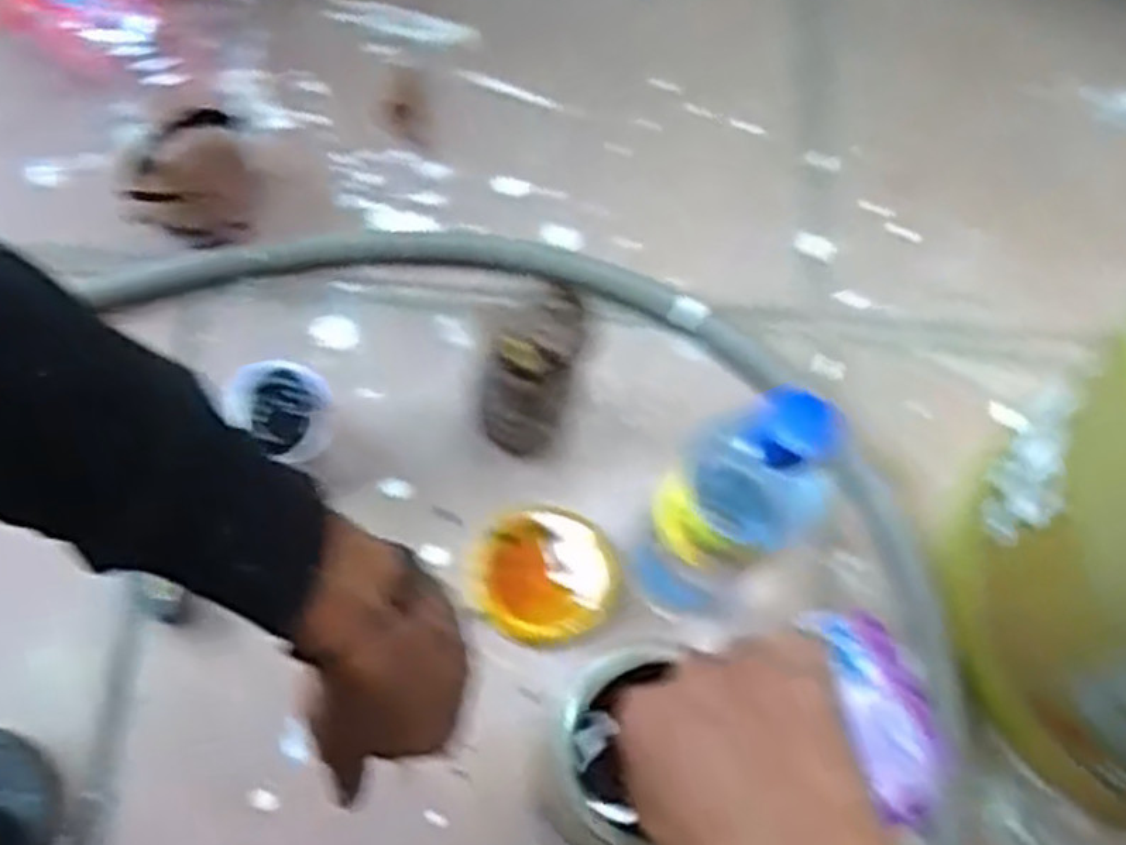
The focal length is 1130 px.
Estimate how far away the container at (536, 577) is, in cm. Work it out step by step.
Edge pixels: (468, 576), (621, 576)
Real size ≈ 9.1 cm
Size in pixels = 621 − 468 = 153 px
Depth = focal length × real size / size in pixels = 1130 × 9.1 / 153 = 67.2 cm
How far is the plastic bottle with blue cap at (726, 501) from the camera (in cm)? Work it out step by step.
Edge pixels: (640, 589), (835, 406)
Real size ≈ 13.8 cm
Size in pixels = √((835 − 640)² + (589 − 406)²) = 267 px
Depth = focal length × real size / size in pixels = 1130 × 13.8 / 267 = 58.4 cm
